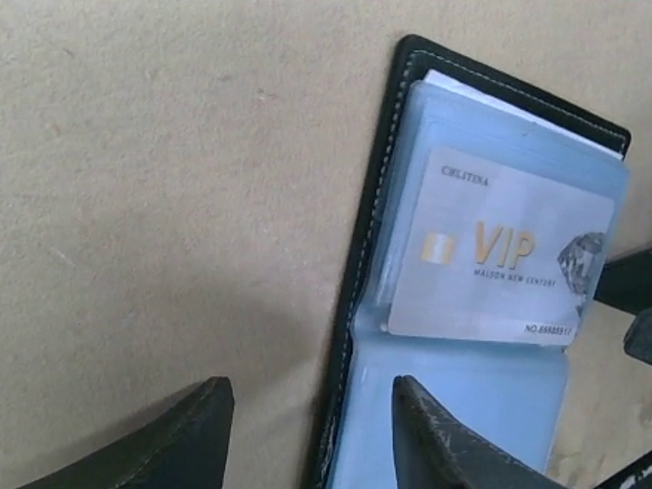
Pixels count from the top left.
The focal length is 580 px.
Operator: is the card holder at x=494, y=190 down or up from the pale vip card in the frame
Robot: up
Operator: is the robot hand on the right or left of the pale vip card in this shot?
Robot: left
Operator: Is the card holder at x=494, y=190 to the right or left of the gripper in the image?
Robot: right
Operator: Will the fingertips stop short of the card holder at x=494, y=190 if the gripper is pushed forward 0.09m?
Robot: no
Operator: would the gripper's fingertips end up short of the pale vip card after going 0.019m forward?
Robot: yes
